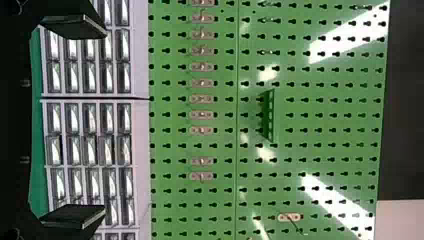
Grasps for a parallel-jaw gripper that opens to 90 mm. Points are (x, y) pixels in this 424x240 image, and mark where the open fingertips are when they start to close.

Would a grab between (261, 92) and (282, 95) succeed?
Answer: No

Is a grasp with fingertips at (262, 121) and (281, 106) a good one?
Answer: Yes

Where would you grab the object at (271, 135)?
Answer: [[261, 119], [282, 110]]

